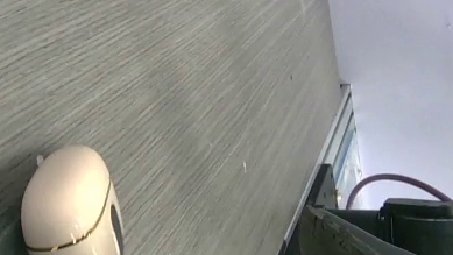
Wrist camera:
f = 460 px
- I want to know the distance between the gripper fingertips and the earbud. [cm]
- Around 3.6 cm
